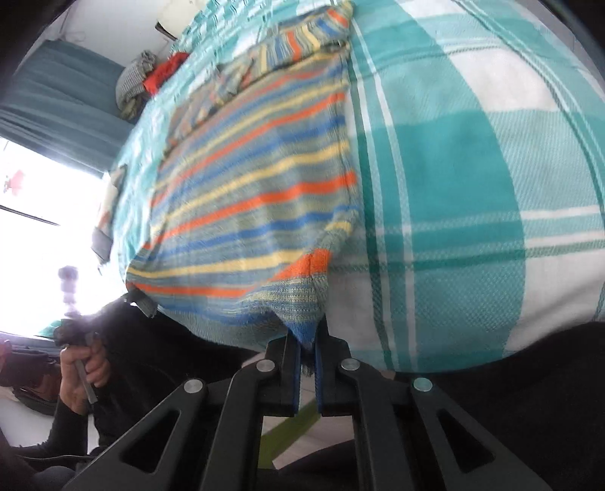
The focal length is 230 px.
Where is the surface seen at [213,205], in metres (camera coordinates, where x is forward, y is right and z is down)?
(0.216, -0.093, -0.054)

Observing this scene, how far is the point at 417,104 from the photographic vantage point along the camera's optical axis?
0.123 metres

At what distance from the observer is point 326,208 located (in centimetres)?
14.8

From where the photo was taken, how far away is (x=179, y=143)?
12.96 inches

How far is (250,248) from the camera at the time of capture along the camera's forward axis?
179 mm

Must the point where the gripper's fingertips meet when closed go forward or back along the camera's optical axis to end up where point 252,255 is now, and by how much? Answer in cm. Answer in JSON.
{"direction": "forward", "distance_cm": 4.8}

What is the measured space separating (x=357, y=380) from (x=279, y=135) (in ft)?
0.628

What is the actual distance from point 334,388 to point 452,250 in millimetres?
95

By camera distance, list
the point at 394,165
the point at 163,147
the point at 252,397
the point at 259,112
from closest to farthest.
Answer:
the point at 252,397 < the point at 394,165 < the point at 259,112 < the point at 163,147

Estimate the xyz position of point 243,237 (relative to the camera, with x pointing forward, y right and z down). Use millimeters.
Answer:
(185, -51, -17)

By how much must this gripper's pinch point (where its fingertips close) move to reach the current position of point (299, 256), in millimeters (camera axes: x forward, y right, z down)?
(25, -5, -38)

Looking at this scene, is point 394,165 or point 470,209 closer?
point 470,209

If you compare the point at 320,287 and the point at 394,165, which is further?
the point at 394,165

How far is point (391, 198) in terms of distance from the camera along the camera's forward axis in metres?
0.129

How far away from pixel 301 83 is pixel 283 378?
246 mm

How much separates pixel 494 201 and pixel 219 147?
10.58 inches

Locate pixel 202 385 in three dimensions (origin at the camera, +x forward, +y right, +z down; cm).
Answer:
(6.3, -3.4, 4.2)

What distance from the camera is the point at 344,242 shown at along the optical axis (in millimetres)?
138

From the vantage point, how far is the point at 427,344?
11.8cm

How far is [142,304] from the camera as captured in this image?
0.273 m

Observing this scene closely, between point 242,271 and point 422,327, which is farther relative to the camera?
point 242,271

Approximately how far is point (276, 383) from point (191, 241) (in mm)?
206

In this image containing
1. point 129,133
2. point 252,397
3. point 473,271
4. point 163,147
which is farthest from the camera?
point 129,133

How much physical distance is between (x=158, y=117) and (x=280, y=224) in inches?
30.32

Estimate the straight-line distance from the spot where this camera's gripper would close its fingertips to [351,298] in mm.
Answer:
31

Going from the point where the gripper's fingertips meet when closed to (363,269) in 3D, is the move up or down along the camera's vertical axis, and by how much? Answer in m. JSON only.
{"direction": "up", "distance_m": 0.030}

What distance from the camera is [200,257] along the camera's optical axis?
8.59 inches
